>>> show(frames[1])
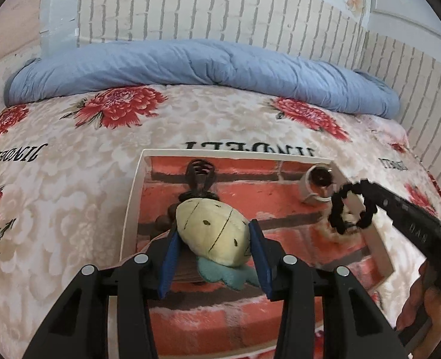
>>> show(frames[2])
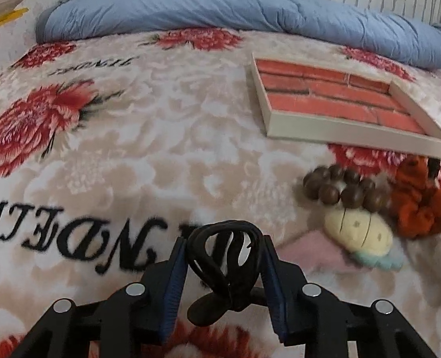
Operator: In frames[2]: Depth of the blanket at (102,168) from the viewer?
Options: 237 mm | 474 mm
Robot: 237 mm
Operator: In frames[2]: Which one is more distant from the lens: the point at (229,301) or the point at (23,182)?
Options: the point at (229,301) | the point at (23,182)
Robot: the point at (23,182)
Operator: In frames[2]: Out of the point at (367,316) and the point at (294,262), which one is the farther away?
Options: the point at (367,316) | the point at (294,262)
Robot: the point at (294,262)
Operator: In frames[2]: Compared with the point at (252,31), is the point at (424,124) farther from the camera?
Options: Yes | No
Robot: No
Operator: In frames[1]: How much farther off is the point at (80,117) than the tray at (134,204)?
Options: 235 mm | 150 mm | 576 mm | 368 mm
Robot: 150 mm
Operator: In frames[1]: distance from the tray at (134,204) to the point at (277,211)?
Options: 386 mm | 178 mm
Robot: 178 mm
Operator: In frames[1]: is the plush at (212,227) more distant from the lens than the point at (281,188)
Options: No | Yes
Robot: No
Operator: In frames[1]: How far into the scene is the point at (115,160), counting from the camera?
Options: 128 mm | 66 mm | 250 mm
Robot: 250 mm
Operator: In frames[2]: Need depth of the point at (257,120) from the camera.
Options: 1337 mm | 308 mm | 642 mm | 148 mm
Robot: 308 mm
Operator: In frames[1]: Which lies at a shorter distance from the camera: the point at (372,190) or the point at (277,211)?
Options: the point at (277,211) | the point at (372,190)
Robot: the point at (372,190)
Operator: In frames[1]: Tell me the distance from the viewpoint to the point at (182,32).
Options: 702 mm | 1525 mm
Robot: 702 mm
